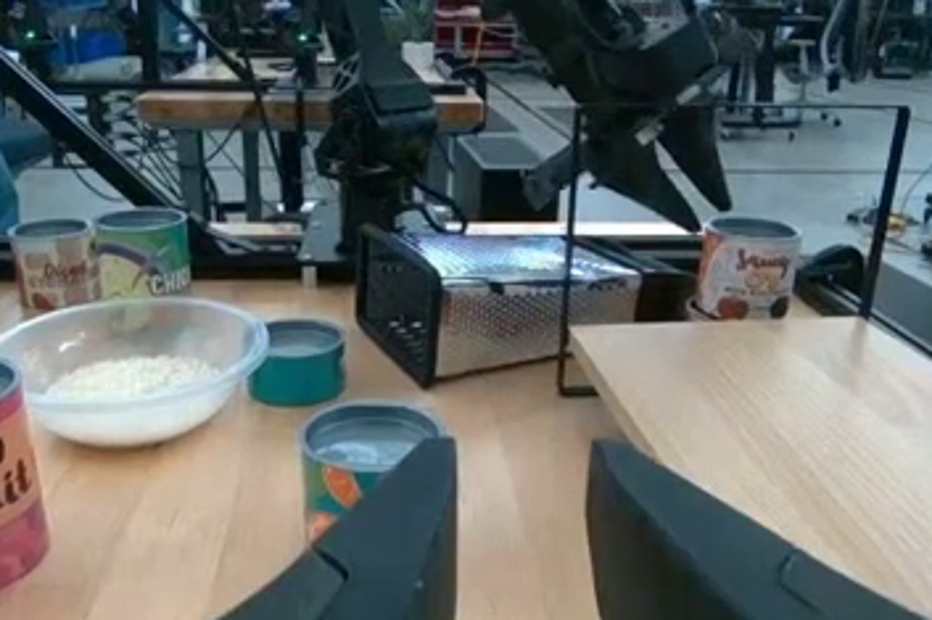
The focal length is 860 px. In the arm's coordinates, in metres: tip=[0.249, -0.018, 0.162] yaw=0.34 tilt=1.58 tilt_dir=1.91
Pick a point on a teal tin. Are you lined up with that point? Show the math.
Teal tin: at (299, 375)
Going straight down, the gripper lands: below the image
Gap right in the image ≈ -0.096 m
Gap up in the image ≈ 0.385 m
Image right, in the arm's axes = (cos(yaw), sin(yaw)) = (cos(0.34), sin(0.34)) = (0.943, 0.333)
Image up, in the arm's axes = (-sin(yaw), cos(yaw)) = (-0.333, 0.943)
Move = gap right × image right + gap up × image up = -0.096 × (0.943, 0.333) + 0.385 × (-0.333, 0.943) = (-0.219, 0.331) m
New position = tip + move = (0.249, -0.018) + (-0.219, 0.331) = (0.030, 0.313) m
Length of the move = √((-0.219)² + 0.331²) = 0.397 m
Lined up (within 0.02 m)? 0.397 ≥ 0.02, so no
